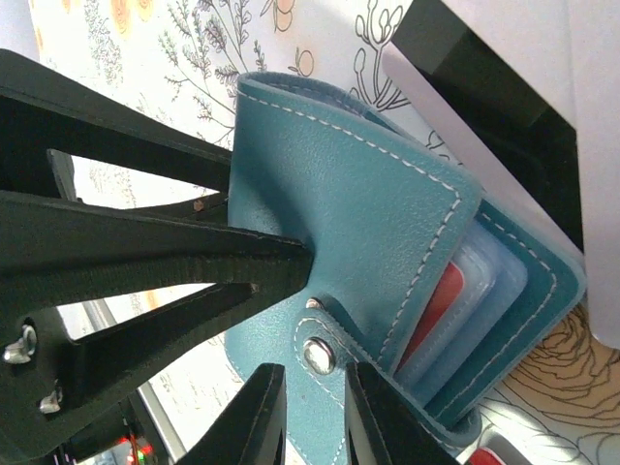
By what amount is the point at x=143, y=160 deeper than the point at x=505, y=118? Answer in inches. Reply in plain English.

Just about 1.3 inches.

snap strap visible?

yep

